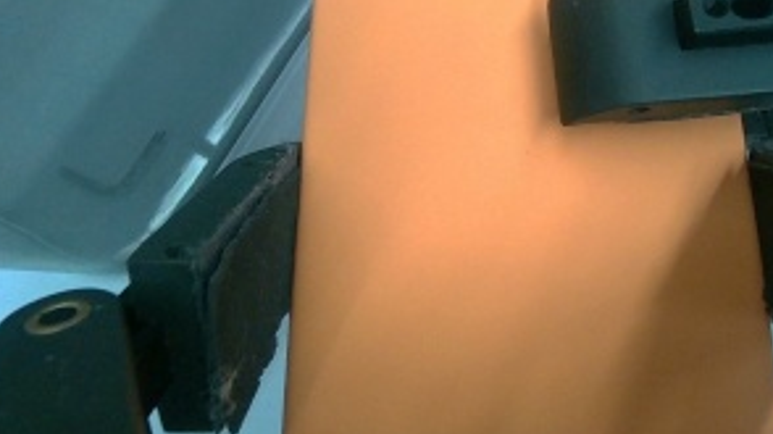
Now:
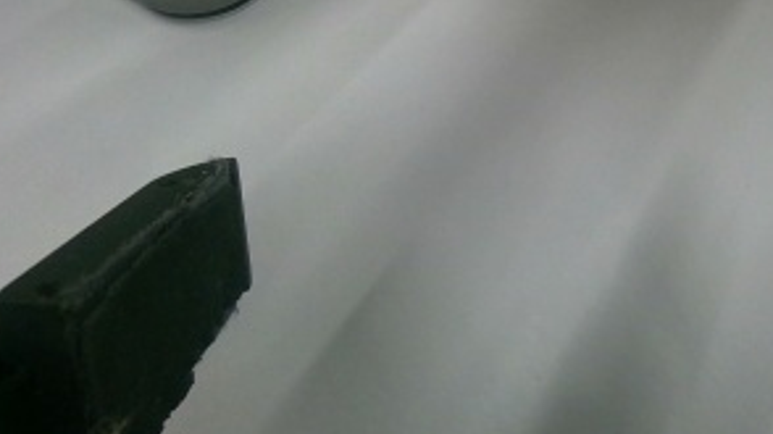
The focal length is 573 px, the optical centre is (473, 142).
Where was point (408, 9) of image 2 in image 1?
hidden
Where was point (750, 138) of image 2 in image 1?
hidden
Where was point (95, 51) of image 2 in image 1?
hidden
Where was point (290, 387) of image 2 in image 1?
out of view
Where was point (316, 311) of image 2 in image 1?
out of view
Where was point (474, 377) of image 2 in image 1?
out of view
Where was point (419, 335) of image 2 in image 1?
out of view
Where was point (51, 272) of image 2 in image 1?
on the gripper
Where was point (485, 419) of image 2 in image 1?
out of view
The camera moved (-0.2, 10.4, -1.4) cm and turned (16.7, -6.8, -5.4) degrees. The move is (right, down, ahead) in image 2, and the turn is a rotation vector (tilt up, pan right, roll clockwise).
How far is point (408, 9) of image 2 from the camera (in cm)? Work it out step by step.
In image 1: hidden, so can't triangulate
Estimated depth ≈ 17.1 cm
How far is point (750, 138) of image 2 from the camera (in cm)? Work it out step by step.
In image 1: hidden, so can't triangulate
Estimated depth ≈ 15.3 cm
